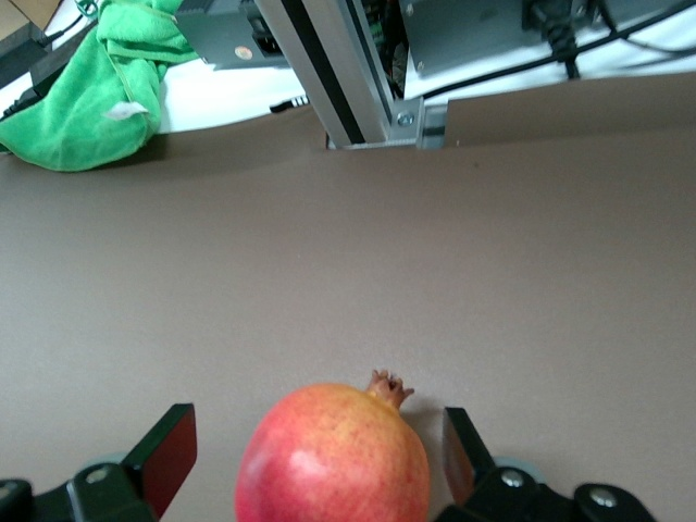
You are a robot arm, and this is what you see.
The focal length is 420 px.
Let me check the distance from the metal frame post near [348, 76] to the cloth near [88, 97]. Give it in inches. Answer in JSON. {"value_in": 15.5}
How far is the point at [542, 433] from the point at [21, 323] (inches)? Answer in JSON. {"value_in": 15.5}
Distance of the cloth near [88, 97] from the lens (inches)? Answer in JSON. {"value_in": 19.0}
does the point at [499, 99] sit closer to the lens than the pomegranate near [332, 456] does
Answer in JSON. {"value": false}
